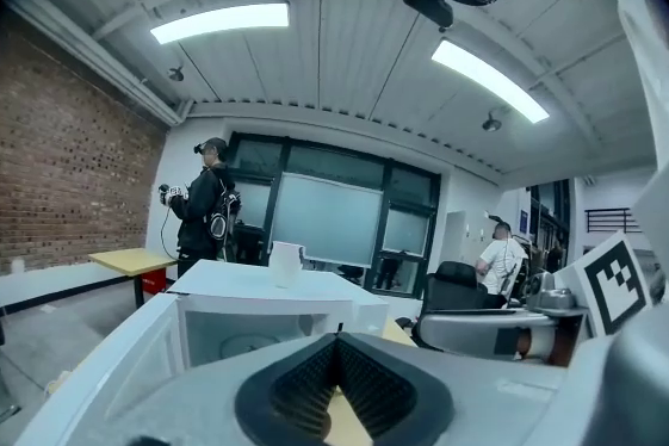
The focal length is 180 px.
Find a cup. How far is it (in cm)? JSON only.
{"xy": [286, 264], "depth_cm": 36.6}
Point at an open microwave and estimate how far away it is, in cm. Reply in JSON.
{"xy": [261, 322], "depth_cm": 52.8}
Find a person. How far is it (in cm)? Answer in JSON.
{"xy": [208, 200], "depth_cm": 108.7}
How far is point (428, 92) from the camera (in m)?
1.400
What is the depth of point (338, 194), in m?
2.558
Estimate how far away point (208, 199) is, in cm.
108.5
